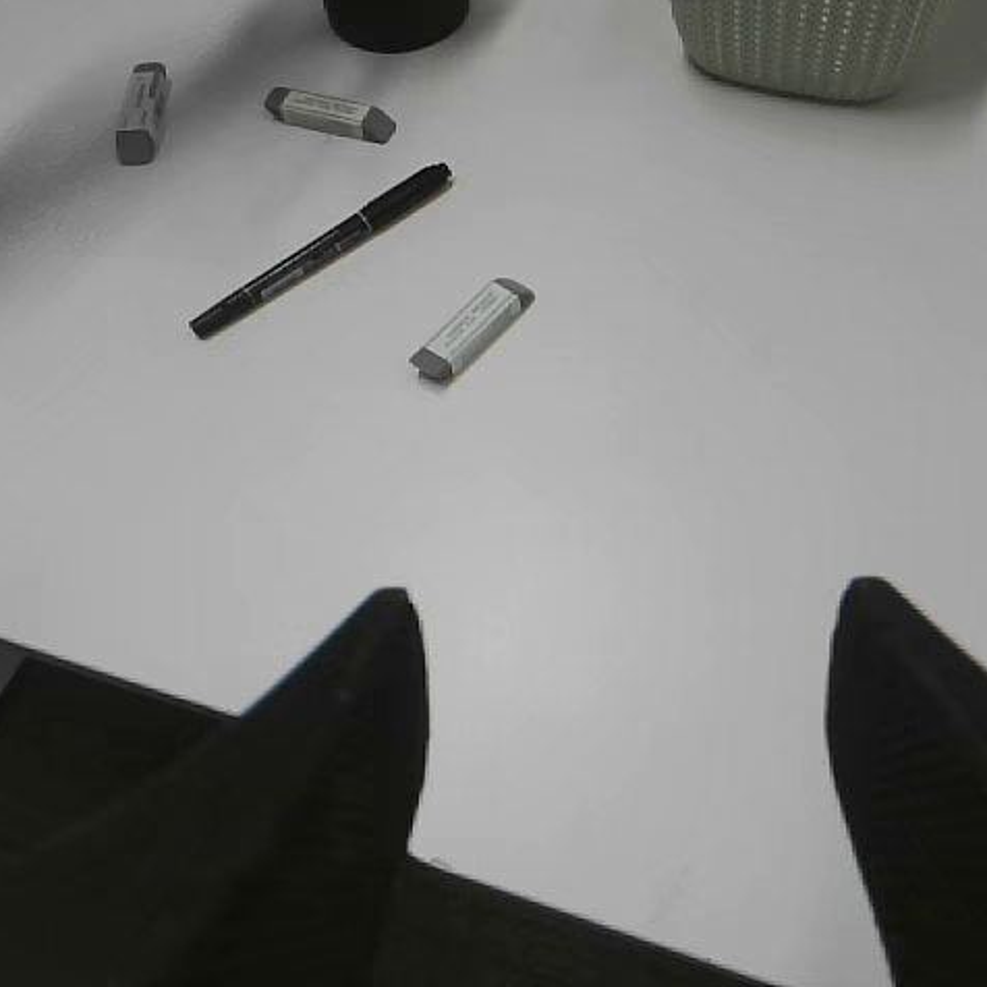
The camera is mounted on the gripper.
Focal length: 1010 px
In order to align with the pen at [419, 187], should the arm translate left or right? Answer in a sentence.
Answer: The pen is positioned to the gripper's left.
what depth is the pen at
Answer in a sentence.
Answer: Along the camera's viewing axis, the pen is 48.0 cm out.
